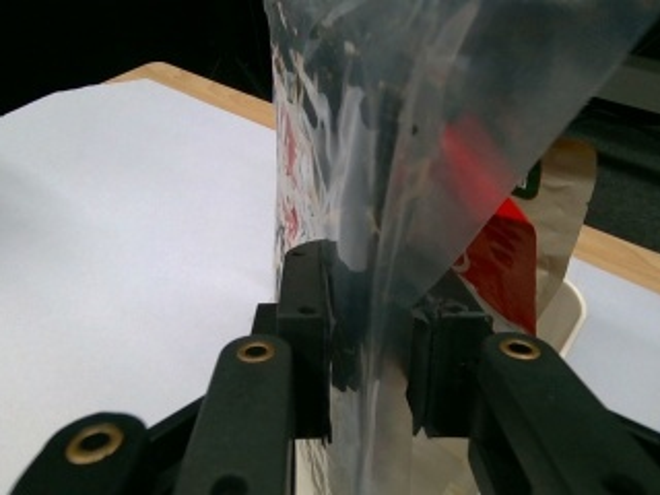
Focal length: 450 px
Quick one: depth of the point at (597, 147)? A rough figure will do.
1740 mm
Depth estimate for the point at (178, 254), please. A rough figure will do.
403 mm
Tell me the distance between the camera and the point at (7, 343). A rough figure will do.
337 mm
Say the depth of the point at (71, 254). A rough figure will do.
403 mm
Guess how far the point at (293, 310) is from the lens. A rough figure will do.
79 mm
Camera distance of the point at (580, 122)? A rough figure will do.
1870 mm
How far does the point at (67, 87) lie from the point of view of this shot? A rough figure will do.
1321 mm
